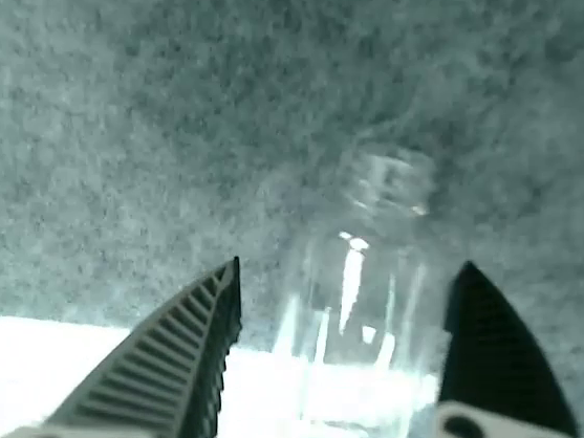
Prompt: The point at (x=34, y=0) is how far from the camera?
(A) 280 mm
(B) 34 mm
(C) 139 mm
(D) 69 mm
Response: (C) 139 mm

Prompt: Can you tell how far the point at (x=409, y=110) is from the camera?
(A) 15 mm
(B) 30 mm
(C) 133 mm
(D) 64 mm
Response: (C) 133 mm

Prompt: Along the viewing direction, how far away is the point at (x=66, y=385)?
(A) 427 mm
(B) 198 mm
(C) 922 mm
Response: (B) 198 mm

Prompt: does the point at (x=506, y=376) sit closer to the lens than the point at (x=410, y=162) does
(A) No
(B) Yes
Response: (B) Yes

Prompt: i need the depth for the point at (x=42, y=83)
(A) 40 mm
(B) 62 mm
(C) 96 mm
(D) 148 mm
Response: (D) 148 mm

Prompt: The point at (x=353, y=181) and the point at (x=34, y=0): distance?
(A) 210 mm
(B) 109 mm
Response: (B) 109 mm

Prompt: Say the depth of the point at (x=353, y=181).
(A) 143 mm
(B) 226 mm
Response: (A) 143 mm

